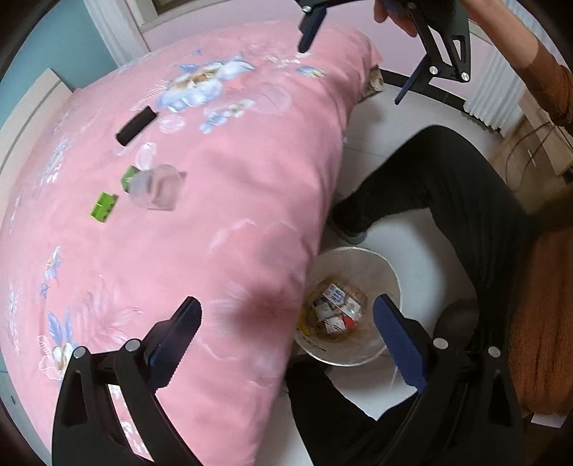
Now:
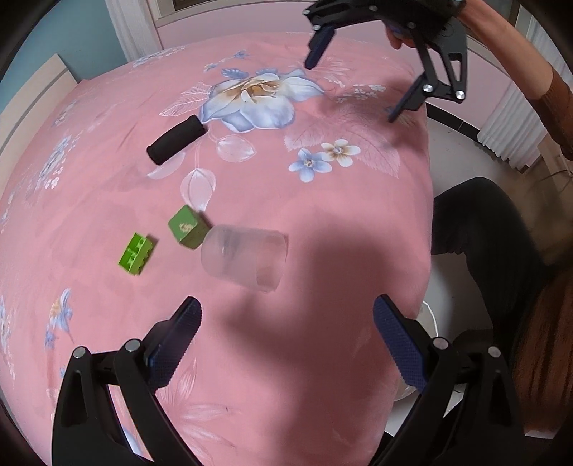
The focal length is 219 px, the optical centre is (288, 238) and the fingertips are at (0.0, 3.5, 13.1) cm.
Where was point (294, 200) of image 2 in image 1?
[196, 148]
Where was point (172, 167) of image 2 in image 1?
[132, 145]
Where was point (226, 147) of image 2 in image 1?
[166, 124]
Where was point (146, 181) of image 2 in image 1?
[116, 158]
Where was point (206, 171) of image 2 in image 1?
[151, 143]
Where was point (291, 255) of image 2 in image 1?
[186, 185]
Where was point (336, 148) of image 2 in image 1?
[237, 106]
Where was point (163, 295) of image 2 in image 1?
[117, 233]
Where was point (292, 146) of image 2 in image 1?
[206, 113]
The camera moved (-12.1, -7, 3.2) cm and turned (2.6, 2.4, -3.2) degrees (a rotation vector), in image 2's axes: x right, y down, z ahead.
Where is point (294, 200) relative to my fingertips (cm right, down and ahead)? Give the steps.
Same point in image 1: (196, 148)
Lens distortion: too large to triangulate
Depth by eye ≈ 20.0 cm
Right of the camera = (x − centre x) × depth / focal length = (294 − 288) × 20.0 / 219 = 0.5 cm
Down from the camera = (y − centre y) × depth / focal length = (200 − 238) × 20.0 / 219 = -3.5 cm
Offset = (right, down, depth) − fingertips = (0.5, -3.5, 20.0) − (0.0, 3.5, 13.1) = (0.5, -7.0, 6.9) cm
Would closing now pinch that exact spot? no
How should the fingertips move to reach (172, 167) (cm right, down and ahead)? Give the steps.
Same point in image 1: (132, 145)
Lens distortion: too large to triangulate
Depth by eye ≈ 24.6 cm
Right of the camera ≈ -15.2 cm
Down from the camera ≈ -9.2 cm
Offset = (right, down, depth) − fingertips = (-15.2, -9.2, 24.6) − (0.0, 3.5, 13.1) = (-15.2, -12.7, 11.5) cm
Would closing now pinch that exact spot? no
